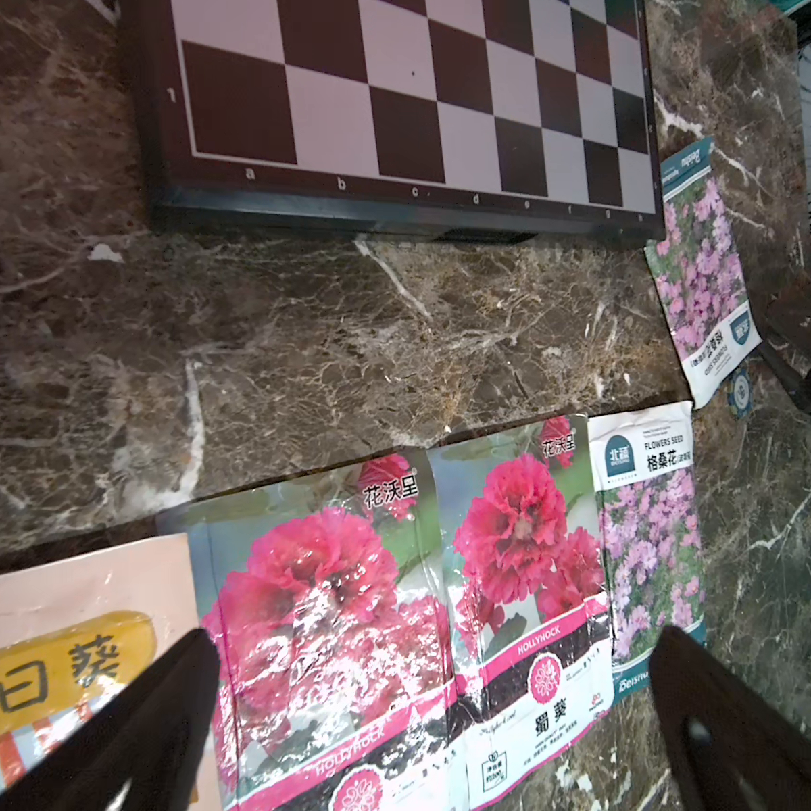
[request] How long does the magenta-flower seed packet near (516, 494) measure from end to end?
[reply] 17.1 centimeters
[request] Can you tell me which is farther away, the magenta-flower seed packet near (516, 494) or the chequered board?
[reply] the magenta-flower seed packet
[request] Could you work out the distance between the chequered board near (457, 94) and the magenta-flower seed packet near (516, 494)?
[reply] 17.9 centimeters
